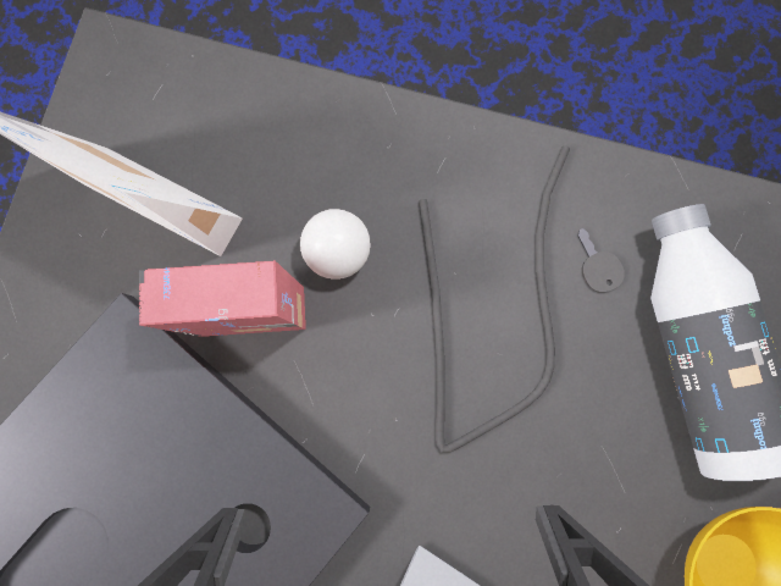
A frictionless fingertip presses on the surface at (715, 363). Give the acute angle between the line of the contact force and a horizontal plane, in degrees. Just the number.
54
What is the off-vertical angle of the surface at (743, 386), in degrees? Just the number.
75
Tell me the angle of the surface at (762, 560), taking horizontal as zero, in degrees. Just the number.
48
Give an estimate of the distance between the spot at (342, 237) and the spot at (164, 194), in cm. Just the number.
10
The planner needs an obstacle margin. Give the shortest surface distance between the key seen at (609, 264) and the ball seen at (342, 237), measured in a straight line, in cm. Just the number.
14
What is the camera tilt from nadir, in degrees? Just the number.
8
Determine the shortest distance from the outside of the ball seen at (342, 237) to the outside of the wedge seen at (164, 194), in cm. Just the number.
5
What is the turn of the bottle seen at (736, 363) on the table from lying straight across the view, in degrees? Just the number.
78
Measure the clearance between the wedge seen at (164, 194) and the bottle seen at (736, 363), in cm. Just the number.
26
